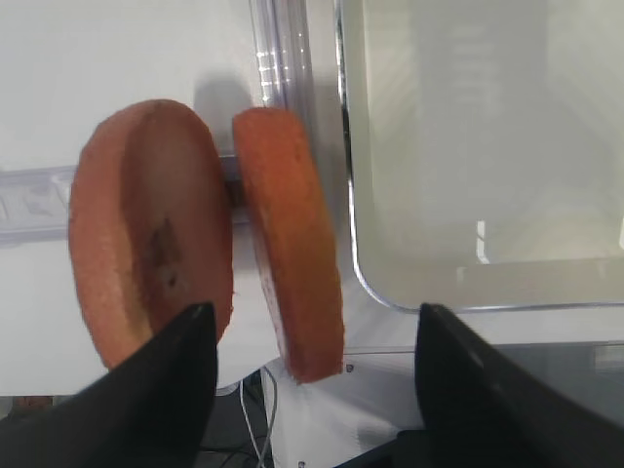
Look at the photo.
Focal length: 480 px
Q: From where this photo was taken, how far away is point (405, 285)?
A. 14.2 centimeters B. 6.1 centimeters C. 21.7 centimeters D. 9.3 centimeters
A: C
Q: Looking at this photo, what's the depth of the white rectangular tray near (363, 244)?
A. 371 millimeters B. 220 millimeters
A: B
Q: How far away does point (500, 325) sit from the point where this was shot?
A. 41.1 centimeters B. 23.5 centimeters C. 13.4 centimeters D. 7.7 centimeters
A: B
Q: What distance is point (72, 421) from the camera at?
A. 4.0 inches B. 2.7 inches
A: B
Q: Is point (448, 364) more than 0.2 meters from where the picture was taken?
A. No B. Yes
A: A
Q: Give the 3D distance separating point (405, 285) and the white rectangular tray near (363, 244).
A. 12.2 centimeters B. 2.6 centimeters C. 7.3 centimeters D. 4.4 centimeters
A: B
